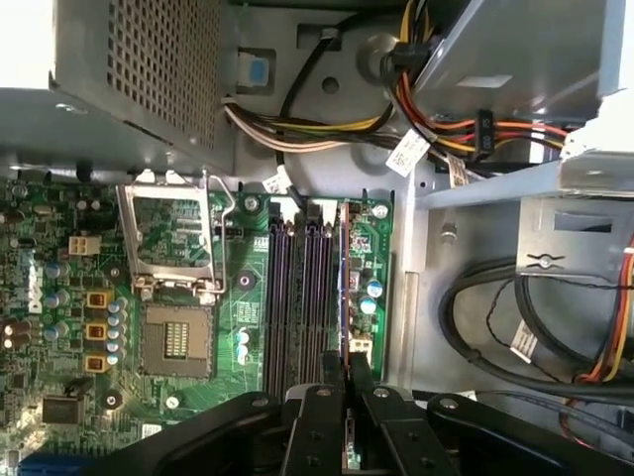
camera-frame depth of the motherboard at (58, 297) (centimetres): 22.0
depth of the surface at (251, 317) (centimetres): 22.4
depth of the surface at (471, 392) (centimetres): 22.7
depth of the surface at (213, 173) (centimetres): 20.3
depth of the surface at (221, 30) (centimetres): 19.1
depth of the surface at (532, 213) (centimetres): 17.5
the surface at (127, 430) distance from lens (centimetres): 22.8
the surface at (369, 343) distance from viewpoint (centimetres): 21.4
